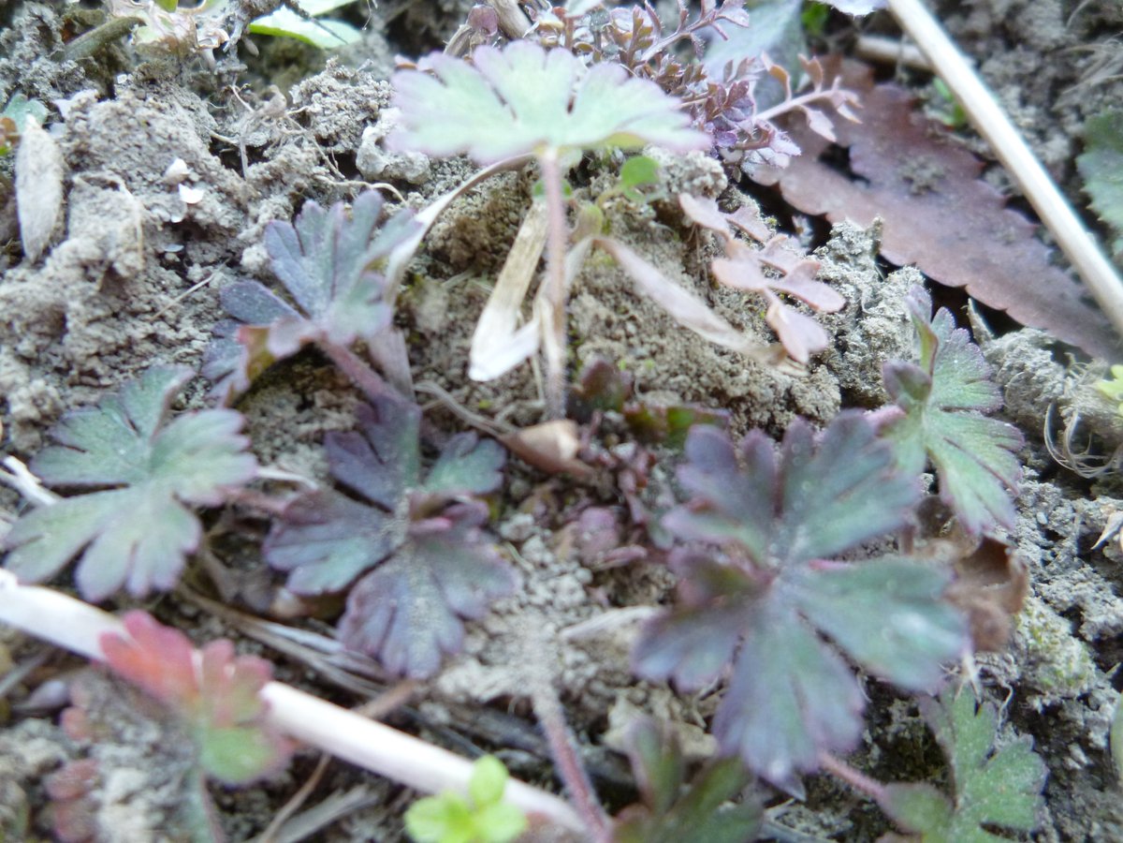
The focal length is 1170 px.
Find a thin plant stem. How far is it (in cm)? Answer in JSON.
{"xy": [554, 285], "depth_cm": 10.6}
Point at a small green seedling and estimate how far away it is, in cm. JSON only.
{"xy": [543, 131], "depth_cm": 10.4}
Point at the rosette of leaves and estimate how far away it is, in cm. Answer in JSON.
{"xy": [795, 591], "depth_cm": 9.8}
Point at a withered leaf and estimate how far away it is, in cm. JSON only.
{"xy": [37, 187], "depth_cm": 11.9}
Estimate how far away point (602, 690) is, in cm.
10.3
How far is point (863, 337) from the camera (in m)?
0.131
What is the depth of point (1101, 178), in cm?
15.6
